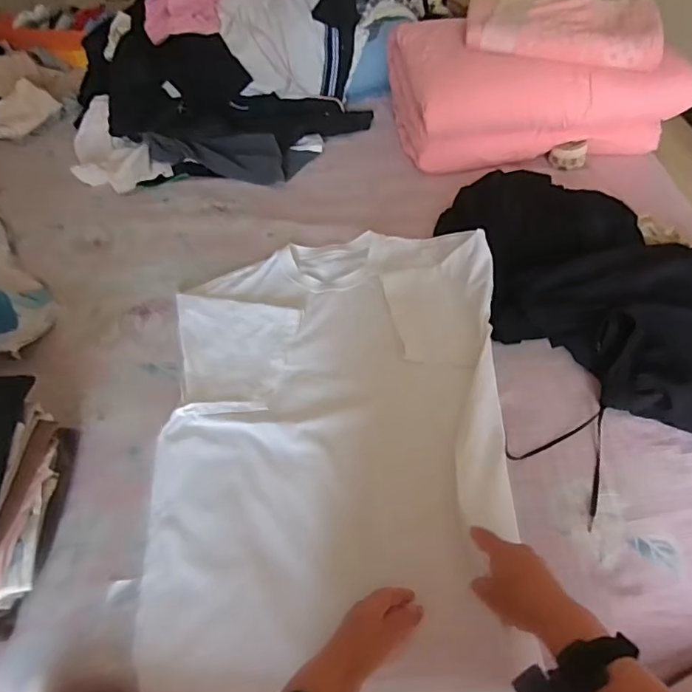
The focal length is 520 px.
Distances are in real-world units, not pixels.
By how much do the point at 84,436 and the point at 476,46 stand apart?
0.989 metres

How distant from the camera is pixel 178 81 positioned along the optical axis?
4.009ft

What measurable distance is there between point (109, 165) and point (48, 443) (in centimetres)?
73.3

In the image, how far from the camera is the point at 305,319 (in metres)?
0.878

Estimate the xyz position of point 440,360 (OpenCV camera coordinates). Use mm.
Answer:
(144, 22, 777)

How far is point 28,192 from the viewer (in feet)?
3.941

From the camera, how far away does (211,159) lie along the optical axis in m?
1.184

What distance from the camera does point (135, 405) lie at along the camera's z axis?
2.713ft

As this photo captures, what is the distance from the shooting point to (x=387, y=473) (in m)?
0.699

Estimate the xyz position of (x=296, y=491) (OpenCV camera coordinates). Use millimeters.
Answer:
(-66, 198, 700)

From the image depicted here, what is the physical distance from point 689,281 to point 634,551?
413 millimetres

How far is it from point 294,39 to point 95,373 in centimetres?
93.7

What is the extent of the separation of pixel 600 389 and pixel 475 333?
200mm

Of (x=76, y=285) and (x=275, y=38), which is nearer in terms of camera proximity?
(x=76, y=285)

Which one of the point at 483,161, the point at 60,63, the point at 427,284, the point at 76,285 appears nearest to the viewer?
the point at 427,284

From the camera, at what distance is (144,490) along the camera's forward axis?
73.1cm

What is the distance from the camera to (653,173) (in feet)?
3.635

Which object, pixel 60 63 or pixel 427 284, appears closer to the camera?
pixel 427 284

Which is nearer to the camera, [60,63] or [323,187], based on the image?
[323,187]

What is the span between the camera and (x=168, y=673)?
23.20 inches

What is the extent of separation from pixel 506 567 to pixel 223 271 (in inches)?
28.19

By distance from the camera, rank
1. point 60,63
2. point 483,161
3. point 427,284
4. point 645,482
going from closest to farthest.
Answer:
1. point 645,482
2. point 427,284
3. point 483,161
4. point 60,63

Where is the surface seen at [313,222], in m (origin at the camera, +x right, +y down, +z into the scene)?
(-0.064, -0.250, 1.070)
